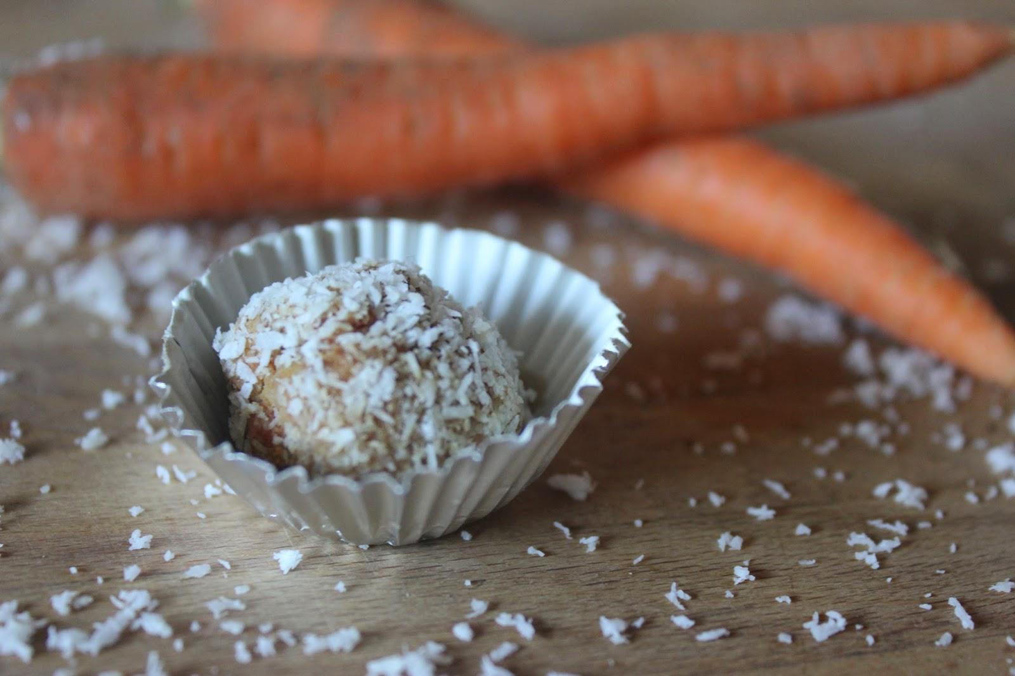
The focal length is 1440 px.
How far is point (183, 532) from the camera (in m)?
0.15
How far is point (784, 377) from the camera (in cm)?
18.1
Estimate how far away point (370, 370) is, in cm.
13.6
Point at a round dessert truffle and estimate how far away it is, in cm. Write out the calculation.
Location: (365, 371)
Edge pixels: (222, 366), (521, 381)
Size in the image = sqrt((521 - 222)^2 + (381 - 366)^2) = 299 px
Real size ≈ 2.9 cm
Depth = focal length * real size / size in the image = 1440 * 2.9 / 299 = 14.0 cm
